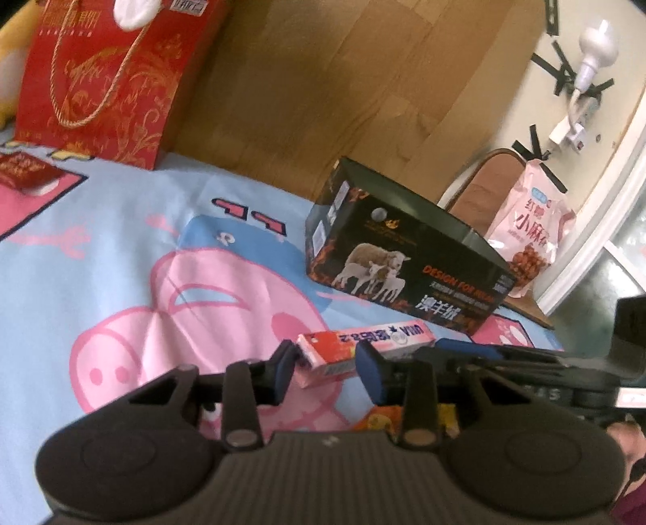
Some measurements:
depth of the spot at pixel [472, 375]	3 in
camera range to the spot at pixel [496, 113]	14 in
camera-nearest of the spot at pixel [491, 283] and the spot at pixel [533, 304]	the spot at pixel [491, 283]
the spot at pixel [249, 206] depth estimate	11 in
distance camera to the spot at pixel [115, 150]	9 in
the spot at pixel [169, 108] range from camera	9 in
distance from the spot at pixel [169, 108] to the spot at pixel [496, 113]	17 in
